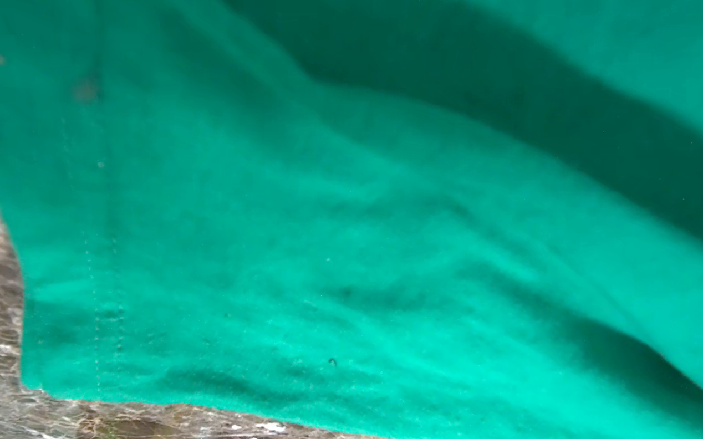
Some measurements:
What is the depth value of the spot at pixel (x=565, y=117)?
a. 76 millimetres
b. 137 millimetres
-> a
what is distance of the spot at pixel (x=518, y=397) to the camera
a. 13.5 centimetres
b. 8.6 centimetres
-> a
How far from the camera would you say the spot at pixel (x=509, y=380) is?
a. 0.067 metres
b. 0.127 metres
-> b
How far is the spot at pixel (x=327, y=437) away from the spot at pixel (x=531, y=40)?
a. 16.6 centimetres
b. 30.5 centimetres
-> a
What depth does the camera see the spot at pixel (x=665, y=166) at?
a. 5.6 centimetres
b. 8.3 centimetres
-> b
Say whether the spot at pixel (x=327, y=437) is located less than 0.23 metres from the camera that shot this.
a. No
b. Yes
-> b
